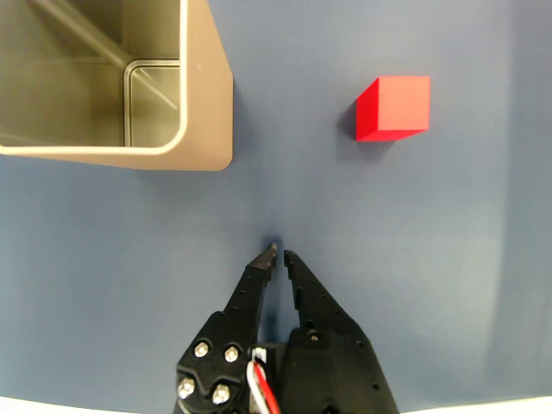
Question: how much farther is the spot at x=38, y=334 compared to the spot at x=355, y=366
(Unit: inches)
Answer: ~3.8 inches.

Question: how much farther is the spot at x=429, y=58 compared to the spot at x=218, y=398
(Unit: inches)
Answer: ~3.3 inches.

Question: How far into the scene is the spot at x=382, y=302, counting from the camera? (Unit: inches)
Answer: ~6.3 inches.

